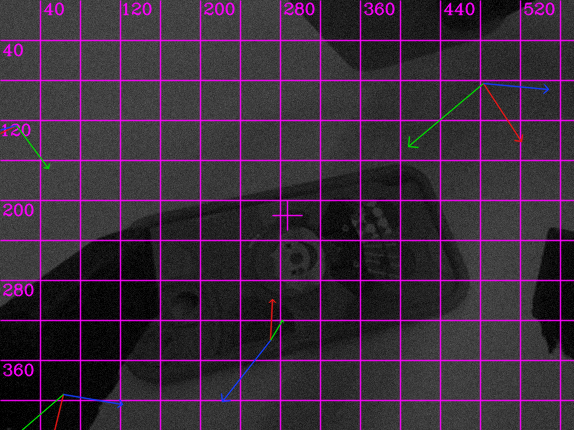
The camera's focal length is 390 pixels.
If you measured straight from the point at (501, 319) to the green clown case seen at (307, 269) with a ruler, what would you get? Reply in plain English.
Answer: Roughly 0.090 m in a straight line.
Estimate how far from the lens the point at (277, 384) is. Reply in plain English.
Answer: The camera is 0.163 m from the point at (277, 384).
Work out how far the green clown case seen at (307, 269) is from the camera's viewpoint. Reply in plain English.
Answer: It's roughly 0.173 m from the lens.
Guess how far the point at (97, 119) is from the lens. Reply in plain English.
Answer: Roughly 0.232 m from the viewpoint.
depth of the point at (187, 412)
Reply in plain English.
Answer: The depth is 0.161 m.
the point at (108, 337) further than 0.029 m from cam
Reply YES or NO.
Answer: YES
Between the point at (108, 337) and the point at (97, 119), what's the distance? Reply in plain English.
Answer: Straight line: 0.195 m.
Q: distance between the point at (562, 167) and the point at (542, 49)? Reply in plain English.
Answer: Around 0.092 m, point to point.
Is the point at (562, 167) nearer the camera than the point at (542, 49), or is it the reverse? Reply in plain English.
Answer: Looks like the point at (562, 167).
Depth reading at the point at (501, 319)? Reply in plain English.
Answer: Close to 0.169 m.
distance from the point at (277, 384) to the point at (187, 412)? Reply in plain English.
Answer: The distance is about 0.038 m.
